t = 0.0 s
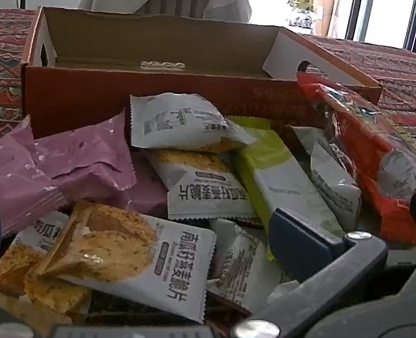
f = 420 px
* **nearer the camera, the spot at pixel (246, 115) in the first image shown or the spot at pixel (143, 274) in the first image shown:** The spot at pixel (143, 274) in the first image shown.
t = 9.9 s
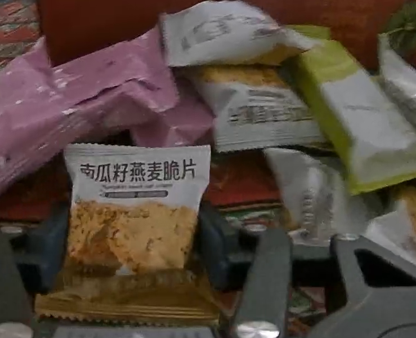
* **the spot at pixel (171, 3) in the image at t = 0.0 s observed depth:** 1326 mm.
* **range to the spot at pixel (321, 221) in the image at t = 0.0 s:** 238 mm.
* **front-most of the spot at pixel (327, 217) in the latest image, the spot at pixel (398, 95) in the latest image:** The spot at pixel (327, 217) in the latest image.
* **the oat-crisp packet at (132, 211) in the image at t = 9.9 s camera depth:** 144 mm.
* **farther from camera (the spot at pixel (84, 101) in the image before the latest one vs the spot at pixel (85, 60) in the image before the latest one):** The spot at pixel (85, 60) in the image before the latest one.
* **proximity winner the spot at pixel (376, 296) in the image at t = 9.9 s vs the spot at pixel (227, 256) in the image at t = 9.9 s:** The spot at pixel (376, 296) in the image at t = 9.9 s.
